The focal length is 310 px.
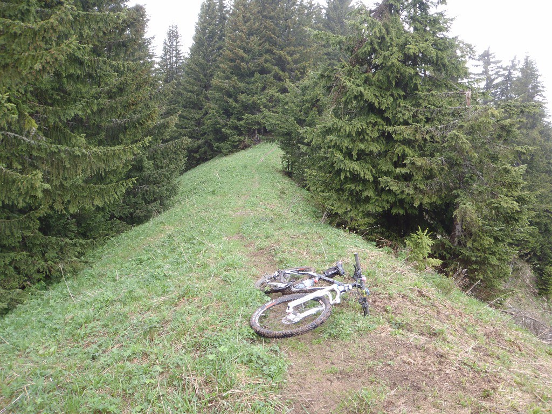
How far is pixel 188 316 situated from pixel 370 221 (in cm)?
735

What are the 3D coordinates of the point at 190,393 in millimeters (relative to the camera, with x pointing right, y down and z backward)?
(-953, 2082, -3482)

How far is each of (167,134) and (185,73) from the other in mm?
24777

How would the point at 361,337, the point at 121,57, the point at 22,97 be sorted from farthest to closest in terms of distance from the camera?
the point at 121,57, the point at 22,97, the point at 361,337

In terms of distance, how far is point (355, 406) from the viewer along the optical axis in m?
3.37

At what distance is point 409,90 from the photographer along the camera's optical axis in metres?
10.7

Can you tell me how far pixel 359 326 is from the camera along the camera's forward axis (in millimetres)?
4727

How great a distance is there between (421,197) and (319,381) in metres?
7.25

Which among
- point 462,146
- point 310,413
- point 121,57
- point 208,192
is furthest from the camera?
point 208,192

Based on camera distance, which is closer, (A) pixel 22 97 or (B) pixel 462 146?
(A) pixel 22 97

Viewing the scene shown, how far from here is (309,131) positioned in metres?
11.8

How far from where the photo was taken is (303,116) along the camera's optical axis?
58.3ft

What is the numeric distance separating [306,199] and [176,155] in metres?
6.83

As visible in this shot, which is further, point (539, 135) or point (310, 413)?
point (539, 135)

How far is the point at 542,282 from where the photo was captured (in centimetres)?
1992

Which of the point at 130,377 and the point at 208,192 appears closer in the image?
the point at 130,377

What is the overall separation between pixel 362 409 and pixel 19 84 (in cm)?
845

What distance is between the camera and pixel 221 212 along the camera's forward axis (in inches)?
516

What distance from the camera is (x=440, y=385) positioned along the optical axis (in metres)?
3.67

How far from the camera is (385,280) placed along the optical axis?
6262mm

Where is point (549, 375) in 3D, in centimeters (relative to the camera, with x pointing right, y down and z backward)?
(363, 224, -415)

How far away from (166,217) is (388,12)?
11515 mm

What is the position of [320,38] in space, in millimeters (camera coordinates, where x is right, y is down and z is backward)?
(1553, -5882, -10906)
